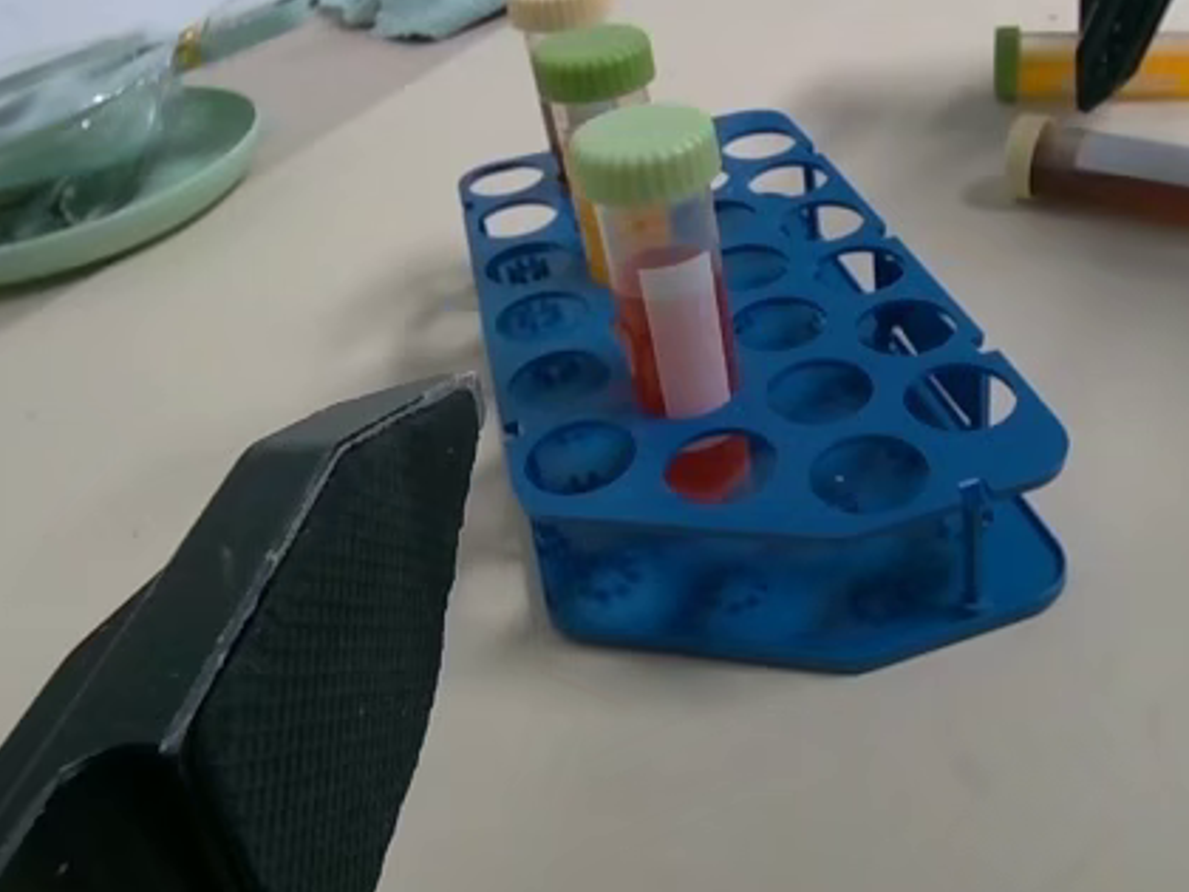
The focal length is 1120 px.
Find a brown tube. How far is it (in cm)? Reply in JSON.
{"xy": [1060, 162], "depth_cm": 43.7}
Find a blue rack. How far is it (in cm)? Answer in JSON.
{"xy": [771, 567], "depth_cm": 29.1}
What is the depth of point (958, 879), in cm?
21.8
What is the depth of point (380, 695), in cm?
7.7
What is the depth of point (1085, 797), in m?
0.23
